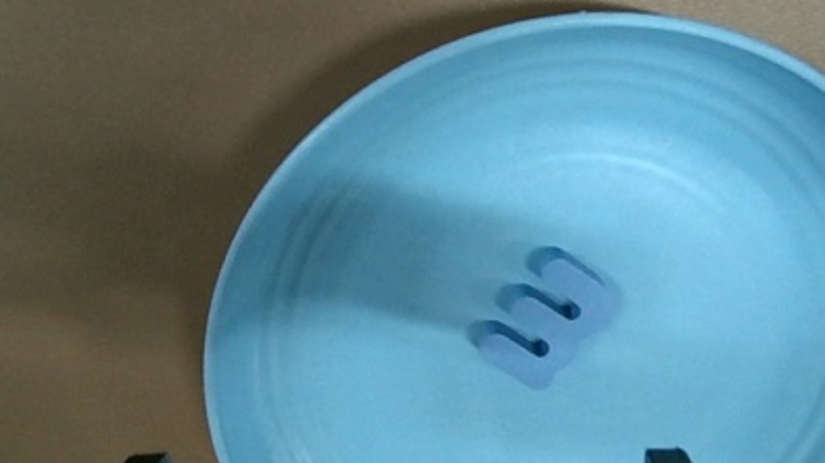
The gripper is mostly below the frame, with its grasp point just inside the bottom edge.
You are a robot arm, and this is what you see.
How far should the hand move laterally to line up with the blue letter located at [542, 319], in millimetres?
Right 33 millimetres.
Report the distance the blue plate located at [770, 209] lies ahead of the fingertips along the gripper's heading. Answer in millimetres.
57 millimetres.
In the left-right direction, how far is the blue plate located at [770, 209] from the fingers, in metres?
Right 0.095 metres.
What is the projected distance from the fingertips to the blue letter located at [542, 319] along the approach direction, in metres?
0.055 metres.
